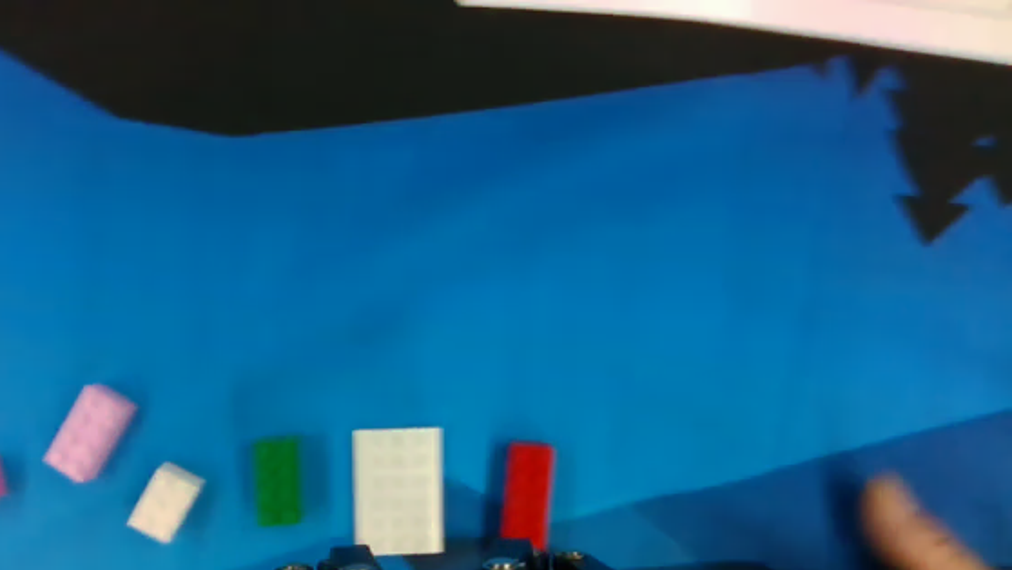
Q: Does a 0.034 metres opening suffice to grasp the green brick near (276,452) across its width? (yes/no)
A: Yes
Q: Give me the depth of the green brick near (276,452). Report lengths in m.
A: That's 0.304 metres.
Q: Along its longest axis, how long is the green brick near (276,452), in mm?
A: 32 millimetres or so.
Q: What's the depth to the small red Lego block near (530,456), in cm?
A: Maybe 30.7 centimetres.
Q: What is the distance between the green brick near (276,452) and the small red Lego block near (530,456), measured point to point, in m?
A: I'd say 0.095 metres.
